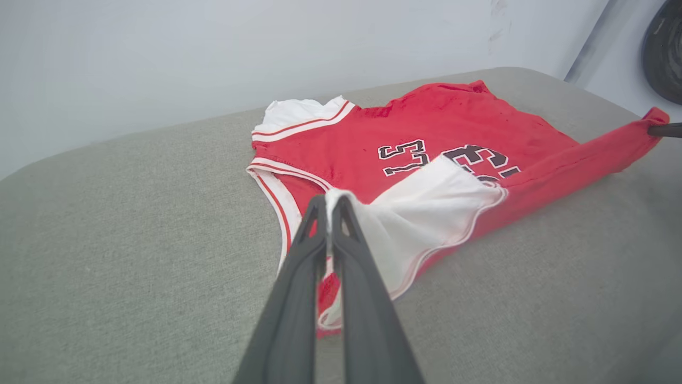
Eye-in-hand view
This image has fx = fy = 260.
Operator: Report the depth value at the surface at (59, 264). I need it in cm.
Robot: 23.2 cm
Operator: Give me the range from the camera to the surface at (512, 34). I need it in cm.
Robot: 78.7 cm
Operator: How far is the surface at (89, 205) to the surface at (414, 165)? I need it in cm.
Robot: 38.3 cm
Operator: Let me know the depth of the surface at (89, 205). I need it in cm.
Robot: 28.6 cm
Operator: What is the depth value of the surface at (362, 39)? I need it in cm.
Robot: 63.4 cm
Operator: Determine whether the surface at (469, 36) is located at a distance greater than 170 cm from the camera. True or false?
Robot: false
